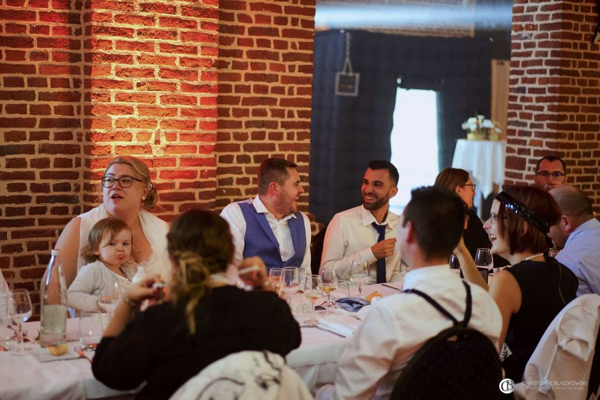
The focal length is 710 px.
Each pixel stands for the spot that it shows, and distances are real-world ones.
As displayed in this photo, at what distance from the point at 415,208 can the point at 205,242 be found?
750mm

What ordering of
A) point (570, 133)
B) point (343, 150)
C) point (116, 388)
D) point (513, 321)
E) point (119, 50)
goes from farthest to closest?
point (343, 150) > point (570, 133) > point (119, 50) > point (513, 321) > point (116, 388)

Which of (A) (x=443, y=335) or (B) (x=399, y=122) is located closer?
(A) (x=443, y=335)

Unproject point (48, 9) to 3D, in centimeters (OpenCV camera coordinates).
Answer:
(-145, -109, 409)

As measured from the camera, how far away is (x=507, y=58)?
378 inches

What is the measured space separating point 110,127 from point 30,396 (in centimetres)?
221

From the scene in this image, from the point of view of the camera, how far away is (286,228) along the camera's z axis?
14.3ft

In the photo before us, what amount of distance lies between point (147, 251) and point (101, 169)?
0.61 m

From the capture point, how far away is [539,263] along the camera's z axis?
2.99 metres

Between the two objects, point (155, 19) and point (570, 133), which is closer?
point (155, 19)

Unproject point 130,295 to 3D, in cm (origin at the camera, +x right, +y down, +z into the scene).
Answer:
(-51, 29, 214)

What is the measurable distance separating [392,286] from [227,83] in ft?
5.89

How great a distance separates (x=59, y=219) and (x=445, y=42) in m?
6.54

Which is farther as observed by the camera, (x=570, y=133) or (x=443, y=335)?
(x=570, y=133)

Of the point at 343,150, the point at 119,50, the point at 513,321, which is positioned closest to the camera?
the point at 513,321

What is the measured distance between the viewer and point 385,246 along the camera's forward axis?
424 cm

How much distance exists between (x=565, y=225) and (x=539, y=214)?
1.42m

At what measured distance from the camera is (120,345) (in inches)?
77.5

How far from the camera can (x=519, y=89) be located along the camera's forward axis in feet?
22.0

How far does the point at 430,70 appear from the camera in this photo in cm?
934

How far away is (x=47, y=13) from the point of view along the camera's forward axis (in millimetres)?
4094

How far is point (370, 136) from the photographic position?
8.91 meters

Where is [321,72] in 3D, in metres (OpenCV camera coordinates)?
(0.26, -1.57, 8.74)
